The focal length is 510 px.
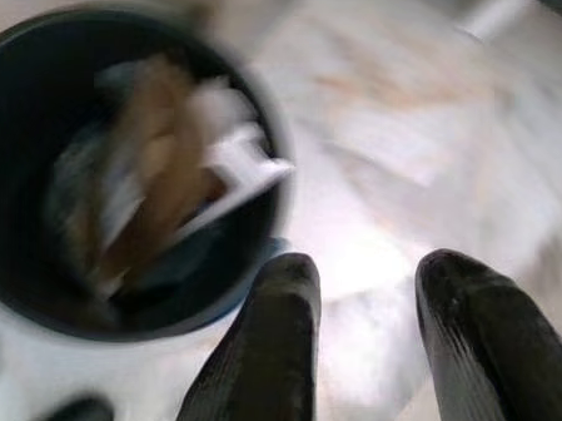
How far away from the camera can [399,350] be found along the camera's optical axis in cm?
75.7

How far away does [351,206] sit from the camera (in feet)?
2.586

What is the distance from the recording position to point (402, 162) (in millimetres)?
825

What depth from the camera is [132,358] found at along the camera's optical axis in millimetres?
639

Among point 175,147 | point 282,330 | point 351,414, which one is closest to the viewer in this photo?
point 282,330

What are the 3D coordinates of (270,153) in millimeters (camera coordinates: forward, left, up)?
(439, 9, 48)

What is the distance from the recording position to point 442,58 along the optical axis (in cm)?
87.1

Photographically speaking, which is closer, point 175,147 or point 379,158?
point 175,147

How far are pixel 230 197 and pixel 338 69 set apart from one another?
0.444m

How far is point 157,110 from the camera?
18.29 inches

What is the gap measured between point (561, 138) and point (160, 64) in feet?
2.487

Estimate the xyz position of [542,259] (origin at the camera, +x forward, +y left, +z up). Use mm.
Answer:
(863, -454, -86)

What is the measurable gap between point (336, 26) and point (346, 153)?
214 millimetres

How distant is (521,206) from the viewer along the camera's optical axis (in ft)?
2.846

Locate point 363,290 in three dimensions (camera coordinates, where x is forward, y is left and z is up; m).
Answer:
(0.761, -0.125, -0.122)

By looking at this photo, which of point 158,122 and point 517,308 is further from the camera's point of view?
point 158,122

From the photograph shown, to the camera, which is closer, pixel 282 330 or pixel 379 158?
pixel 282 330

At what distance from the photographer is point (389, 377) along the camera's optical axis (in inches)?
29.25

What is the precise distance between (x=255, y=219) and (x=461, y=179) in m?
0.494

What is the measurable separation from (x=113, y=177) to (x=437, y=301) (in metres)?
0.475

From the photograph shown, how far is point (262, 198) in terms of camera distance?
47.3 centimetres

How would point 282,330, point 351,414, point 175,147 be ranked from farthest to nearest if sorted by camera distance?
point 351,414
point 175,147
point 282,330

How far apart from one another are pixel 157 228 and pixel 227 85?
0.498ft
